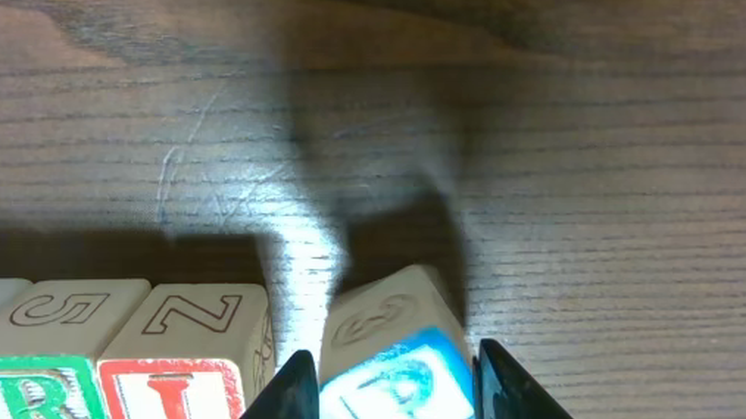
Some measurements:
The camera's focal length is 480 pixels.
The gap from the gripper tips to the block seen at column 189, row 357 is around 4.1 cm.
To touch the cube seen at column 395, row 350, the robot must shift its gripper 0.2 cm to the right, 0.6 cm up and 0.5 cm forward.
